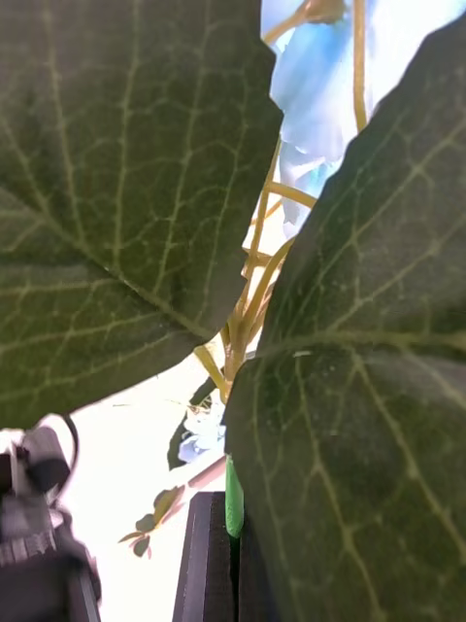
The surface at <206, 462> sits 621mm from the camera.
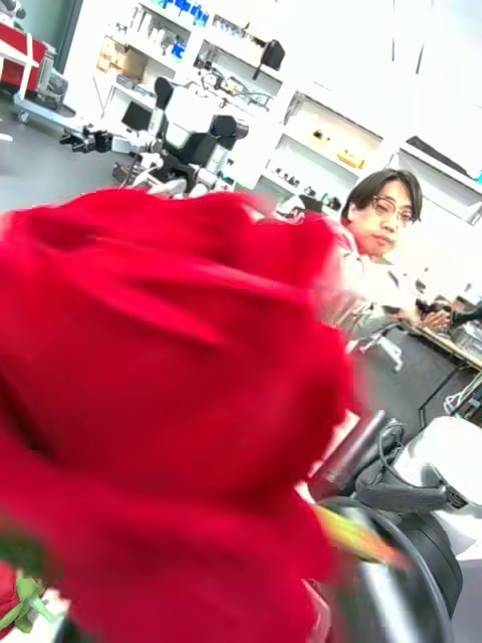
The surface at <422, 139> sits 4888mm from the camera.
